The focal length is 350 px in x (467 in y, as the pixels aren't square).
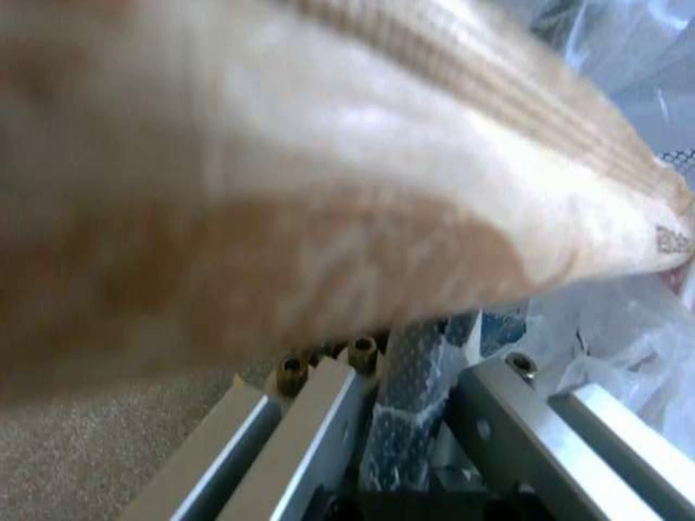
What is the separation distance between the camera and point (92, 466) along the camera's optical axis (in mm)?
280

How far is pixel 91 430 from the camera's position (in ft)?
0.941

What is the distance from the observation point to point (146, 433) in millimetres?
300

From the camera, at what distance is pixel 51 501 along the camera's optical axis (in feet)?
0.872

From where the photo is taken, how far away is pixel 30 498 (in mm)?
262

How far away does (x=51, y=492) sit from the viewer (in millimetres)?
267

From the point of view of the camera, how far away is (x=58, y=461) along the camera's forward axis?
27.4 cm

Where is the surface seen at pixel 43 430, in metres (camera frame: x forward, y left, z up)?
(0.275, 0.241, -0.100)

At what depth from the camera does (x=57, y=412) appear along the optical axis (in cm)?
28.4

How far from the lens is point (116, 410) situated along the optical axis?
0.297m
